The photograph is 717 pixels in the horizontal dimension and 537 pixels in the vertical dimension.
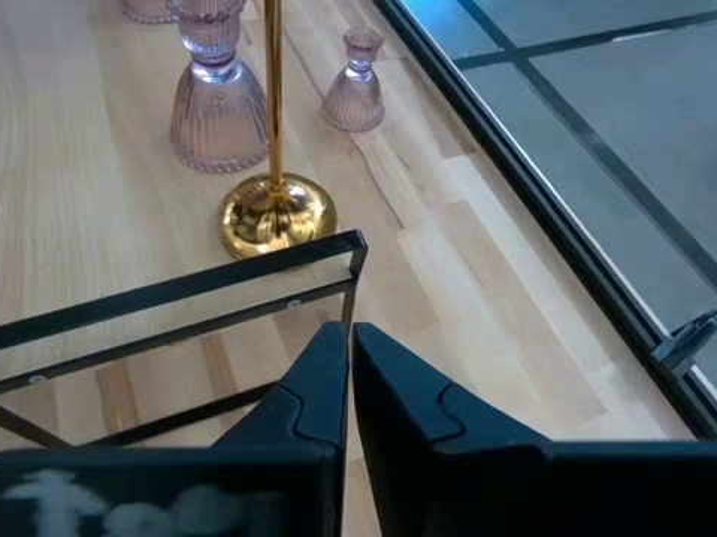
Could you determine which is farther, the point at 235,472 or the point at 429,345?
the point at 429,345

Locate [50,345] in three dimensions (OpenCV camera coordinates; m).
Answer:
(-0.144, 0.036, 0.212)

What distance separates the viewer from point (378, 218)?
470 millimetres

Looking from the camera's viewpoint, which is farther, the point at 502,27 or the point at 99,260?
the point at 502,27

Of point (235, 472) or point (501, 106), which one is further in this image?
point (501, 106)

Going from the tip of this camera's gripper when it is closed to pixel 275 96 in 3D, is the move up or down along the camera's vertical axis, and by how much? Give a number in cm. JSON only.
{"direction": "up", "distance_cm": 8.8}

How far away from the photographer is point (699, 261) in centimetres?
167.4

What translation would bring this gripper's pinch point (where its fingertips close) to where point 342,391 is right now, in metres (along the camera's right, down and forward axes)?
(-0.002, 0.000, -0.037)

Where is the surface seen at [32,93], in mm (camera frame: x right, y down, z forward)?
(-221, -119, 305)

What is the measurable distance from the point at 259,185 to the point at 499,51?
7.216ft

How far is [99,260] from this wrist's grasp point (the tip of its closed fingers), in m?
0.20

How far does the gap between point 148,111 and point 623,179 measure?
188.2 cm

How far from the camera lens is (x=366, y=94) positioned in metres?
0.51

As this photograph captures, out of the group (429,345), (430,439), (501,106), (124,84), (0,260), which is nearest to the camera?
(430,439)

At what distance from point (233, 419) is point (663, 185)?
1.95 m

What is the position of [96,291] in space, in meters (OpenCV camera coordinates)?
(-0.135, 0.012, 0.237)

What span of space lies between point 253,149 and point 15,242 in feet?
0.47

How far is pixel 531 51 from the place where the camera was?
7.161 ft

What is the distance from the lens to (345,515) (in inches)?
13.02

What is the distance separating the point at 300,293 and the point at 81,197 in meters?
0.14

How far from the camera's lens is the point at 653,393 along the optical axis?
40.9 centimetres

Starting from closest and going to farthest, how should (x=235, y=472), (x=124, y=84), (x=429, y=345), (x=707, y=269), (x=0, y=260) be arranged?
(x=235, y=472) < (x=0, y=260) < (x=124, y=84) < (x=429, y=345) < (x=707, y=269)

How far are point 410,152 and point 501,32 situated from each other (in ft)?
6.70

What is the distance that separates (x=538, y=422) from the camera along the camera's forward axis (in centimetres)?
38.5

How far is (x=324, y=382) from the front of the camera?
0.247 feet

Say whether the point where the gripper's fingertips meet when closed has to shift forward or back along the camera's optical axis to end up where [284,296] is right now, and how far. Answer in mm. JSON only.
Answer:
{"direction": "forward", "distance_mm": 137}

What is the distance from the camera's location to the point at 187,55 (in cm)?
34.0
